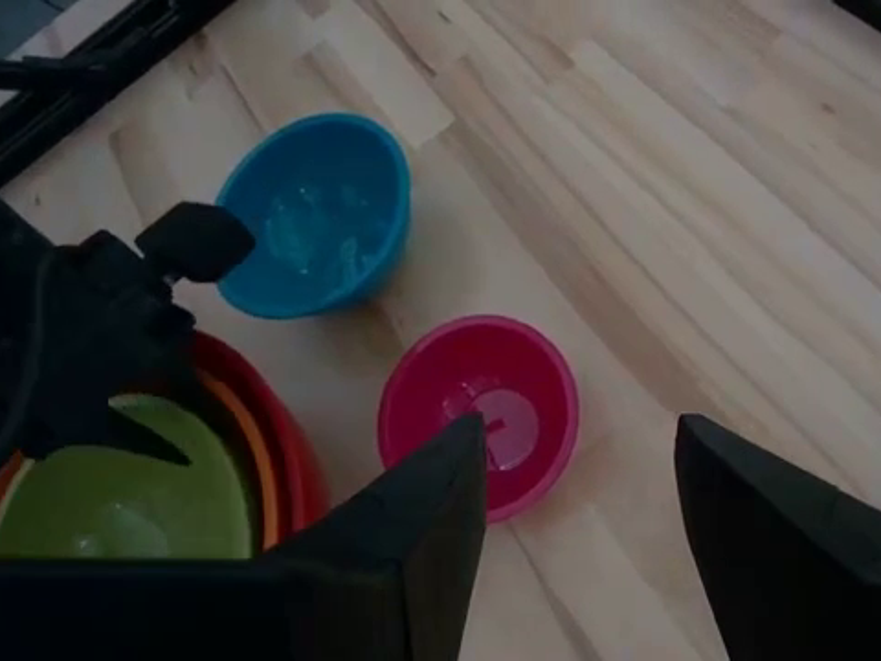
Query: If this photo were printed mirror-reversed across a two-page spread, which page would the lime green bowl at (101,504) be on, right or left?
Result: right
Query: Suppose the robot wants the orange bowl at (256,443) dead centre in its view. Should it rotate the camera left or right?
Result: left
